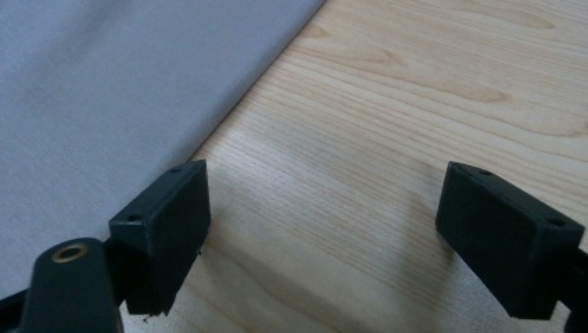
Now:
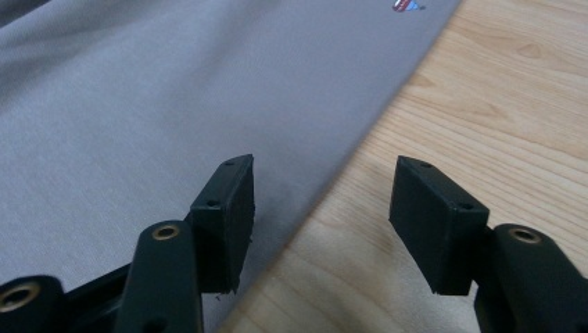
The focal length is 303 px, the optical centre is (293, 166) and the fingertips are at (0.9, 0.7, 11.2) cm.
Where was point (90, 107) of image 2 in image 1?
out of view
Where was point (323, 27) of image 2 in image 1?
out of view
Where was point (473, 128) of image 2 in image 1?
[364, 76]
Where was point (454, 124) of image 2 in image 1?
[344, 73]
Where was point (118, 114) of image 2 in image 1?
out of view
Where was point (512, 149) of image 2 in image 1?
[401, 94]
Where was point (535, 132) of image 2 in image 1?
[429, 75]
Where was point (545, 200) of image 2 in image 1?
[429, 144]
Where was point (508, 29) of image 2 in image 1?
out of view
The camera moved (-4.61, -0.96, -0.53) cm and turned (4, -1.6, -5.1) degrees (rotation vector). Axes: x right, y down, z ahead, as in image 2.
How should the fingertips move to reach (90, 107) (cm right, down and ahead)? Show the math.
Match in image 1: out of view, so can't triangulate
Depth by eye ≈ 13.0 cm
Right of the camera = (x - centre x) · depth / focal length = (90 - 293) · 13.0 / 303 = -8.7 cm
Down from the camera = (y - centre y) · depth / focal length = (107 - 166) · 13.0 / 303 = -2.5 cm
From the fingertips = (right, down, depth) - fingertips = (-8.7, -2.5, 13.0) - (0.9, 0.7, 11.2) = (-9.6, -3.2, 1.8) cm
Between the fingers? no
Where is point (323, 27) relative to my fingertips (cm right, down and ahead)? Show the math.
Match in image 1: out of view, so can't triangulate
Depth by eye ≈ 17.6 cm
Right of the camera = (x - centre x) · depth / focal length = (323 - 293) · 17.6 / 303 = 1.7 cm
Down from the camera = (y - centre y) · depth / focal length = (27 - 166) · 17.6 / 303 = -8.1 cm
From the fingertips = (right, down, depth) - fingertips = (1.7, -8.1, 17.6) - (0.9, 0.7, 11.2) = (0.8, -8.8, 6.4) cm
Between the fingers? no
